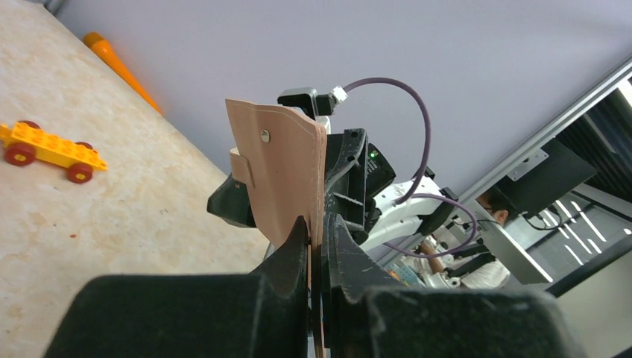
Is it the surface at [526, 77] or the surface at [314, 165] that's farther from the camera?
surface at [526, 77]
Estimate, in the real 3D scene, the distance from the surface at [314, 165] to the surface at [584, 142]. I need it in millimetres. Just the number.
4395
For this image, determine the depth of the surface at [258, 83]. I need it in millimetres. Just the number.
780
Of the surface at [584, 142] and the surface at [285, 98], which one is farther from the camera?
surface at [584, 142]
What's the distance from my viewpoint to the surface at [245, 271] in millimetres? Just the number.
83
